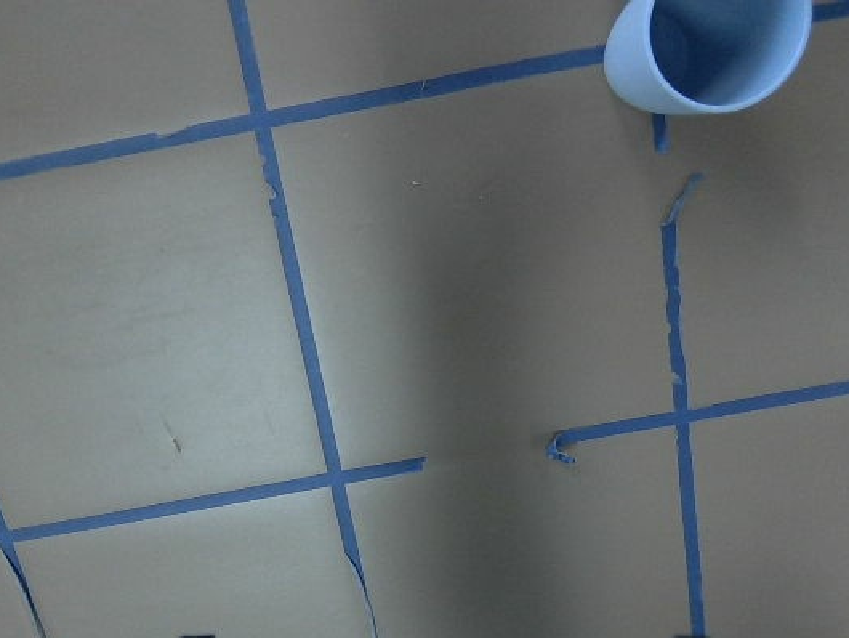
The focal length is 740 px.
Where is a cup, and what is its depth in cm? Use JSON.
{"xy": [681, 56], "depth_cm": 46.2}
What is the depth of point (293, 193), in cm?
48.5
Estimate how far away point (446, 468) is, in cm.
51.8
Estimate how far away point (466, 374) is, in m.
0.507
